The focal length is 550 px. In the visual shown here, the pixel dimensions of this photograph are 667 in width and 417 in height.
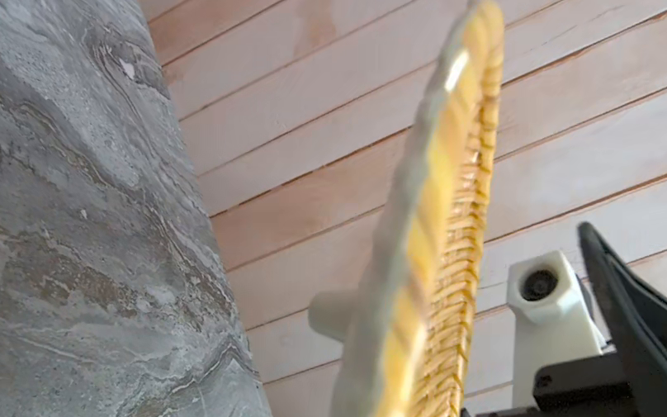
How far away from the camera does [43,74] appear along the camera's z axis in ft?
1.407

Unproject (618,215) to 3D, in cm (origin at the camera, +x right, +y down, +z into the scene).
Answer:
(28.8, 0.9, 57.6)

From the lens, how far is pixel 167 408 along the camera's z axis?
41.7cm

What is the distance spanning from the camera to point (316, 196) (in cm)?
65.2

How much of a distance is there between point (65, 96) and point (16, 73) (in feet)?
0.153

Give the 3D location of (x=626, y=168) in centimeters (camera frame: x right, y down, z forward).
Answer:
(29.4, -3.5, 57.7)

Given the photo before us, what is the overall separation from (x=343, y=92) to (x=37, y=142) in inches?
13.64

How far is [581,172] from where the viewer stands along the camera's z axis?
58.7 cm

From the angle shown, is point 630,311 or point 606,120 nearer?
point 630,311

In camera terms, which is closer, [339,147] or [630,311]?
[630,311]

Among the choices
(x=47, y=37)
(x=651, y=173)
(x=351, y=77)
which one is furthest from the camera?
(x=351, y=77)

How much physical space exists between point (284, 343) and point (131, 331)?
27.0 centimetres

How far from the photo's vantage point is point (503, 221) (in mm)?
603

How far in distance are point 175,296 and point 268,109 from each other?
0.267 meters

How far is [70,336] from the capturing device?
13.89 inches

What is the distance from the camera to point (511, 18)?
609 millimetres

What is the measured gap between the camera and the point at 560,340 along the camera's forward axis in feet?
0.954

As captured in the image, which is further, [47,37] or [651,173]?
[651,173]

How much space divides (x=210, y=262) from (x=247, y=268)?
105mm

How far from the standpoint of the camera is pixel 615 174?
57.8cm

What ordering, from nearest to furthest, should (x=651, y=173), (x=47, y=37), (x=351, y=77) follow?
(x=47, y=37), (x=651, y=173), (x=351, y=77)

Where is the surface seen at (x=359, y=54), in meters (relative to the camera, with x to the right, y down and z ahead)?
(0.027, -0.159, 0.647)

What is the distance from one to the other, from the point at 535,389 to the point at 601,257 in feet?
0.251
